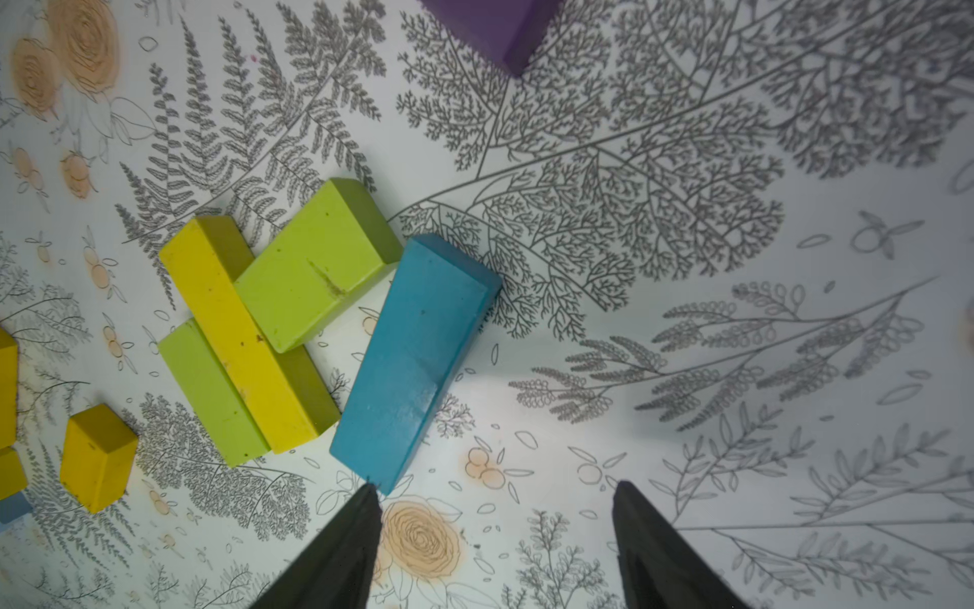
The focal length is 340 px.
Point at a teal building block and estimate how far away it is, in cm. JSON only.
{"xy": [444, 288], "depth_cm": 10.3}
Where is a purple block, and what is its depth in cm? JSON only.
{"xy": [502, 26], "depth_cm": 8.2}
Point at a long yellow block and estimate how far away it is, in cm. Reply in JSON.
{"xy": [208, 257], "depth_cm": 12.8}
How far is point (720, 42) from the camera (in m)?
0.082
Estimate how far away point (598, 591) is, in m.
0.130
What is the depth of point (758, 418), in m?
0.100
